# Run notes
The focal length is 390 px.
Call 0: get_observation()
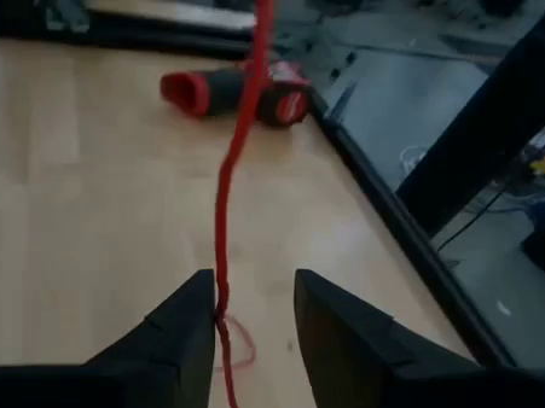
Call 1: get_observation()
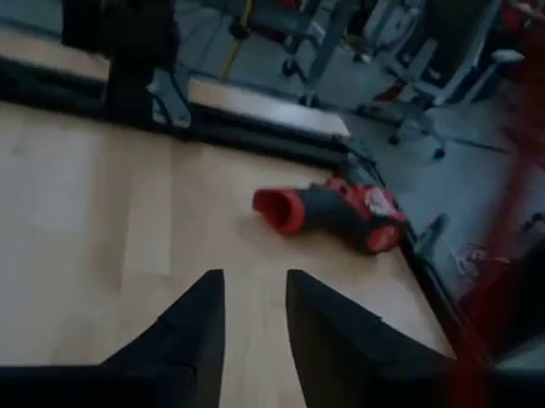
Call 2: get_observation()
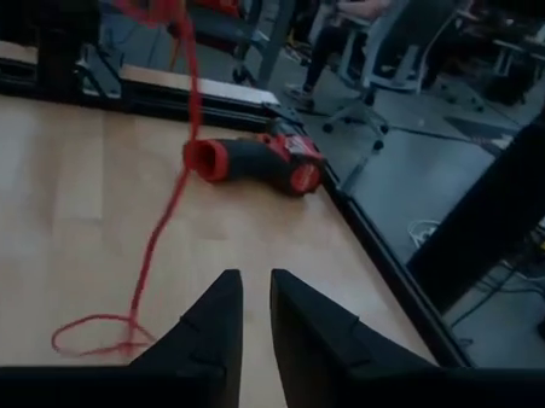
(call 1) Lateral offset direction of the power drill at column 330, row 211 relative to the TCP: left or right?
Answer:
right
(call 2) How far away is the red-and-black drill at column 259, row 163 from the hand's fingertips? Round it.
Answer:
about 38 centimeters
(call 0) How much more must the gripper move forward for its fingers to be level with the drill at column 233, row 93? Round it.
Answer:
about 38 centimeters
